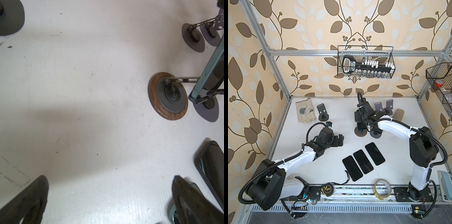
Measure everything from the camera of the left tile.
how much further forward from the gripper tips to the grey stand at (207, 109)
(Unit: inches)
Close to 7.3 in.
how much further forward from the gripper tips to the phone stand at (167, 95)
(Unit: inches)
Close to 6.2 in.
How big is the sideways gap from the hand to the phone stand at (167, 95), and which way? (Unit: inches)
Maybe 4.2 in right.
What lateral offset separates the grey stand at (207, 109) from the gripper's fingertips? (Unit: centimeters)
Roughly 21.5 cm right.
